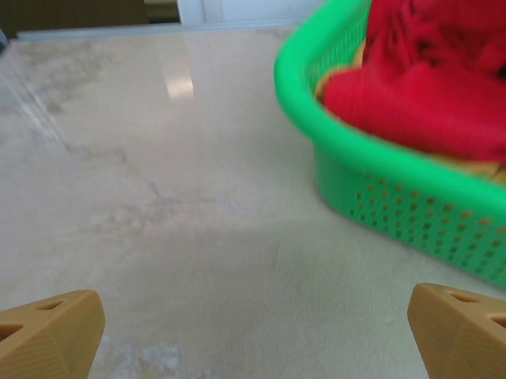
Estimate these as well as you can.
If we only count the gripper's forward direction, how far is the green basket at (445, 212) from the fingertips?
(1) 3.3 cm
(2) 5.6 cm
2
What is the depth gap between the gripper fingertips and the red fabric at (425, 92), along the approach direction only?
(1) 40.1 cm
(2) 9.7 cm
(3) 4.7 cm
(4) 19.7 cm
2
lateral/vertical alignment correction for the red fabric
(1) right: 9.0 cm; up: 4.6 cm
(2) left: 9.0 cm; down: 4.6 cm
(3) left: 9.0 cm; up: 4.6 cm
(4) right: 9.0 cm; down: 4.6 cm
1
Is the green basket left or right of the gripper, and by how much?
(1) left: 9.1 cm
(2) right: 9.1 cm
2
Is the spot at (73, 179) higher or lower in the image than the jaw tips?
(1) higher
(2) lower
1
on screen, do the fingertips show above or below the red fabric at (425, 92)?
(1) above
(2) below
2
